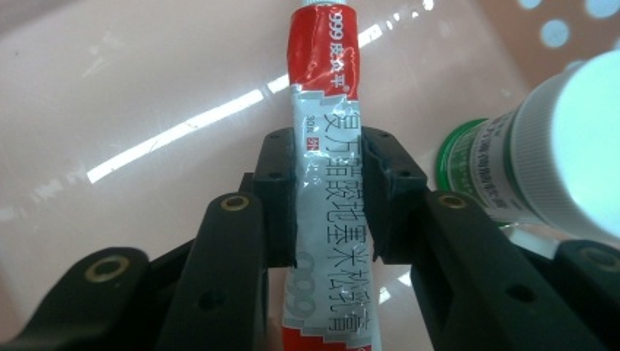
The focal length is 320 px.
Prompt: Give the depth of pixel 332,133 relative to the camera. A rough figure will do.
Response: 4 in

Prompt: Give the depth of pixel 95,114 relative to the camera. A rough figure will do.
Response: 4 in

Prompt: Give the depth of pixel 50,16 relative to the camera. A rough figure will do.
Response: 4 in

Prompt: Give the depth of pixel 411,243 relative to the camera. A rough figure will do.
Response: 3 in

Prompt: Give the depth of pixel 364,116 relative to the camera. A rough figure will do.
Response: 5 in

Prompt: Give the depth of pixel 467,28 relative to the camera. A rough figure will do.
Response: 5 in

